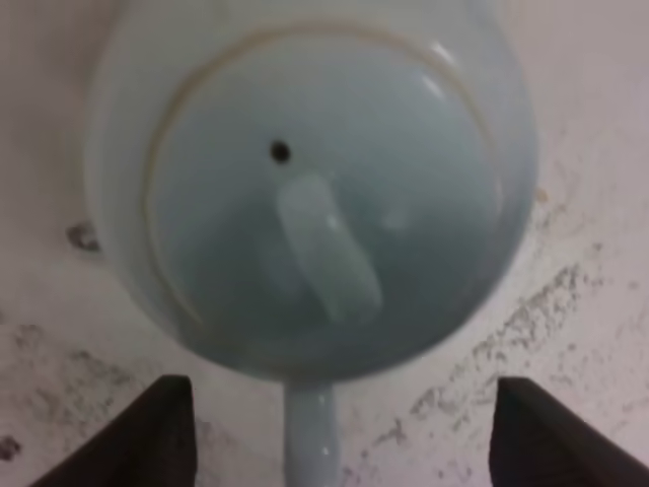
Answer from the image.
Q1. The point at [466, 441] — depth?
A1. 196 mm

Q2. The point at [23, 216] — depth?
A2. 152 mm

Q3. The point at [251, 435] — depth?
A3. 186 mm

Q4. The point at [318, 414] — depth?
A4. 184 mm

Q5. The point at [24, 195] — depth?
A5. 150 mm

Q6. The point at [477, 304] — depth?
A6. 171 mm

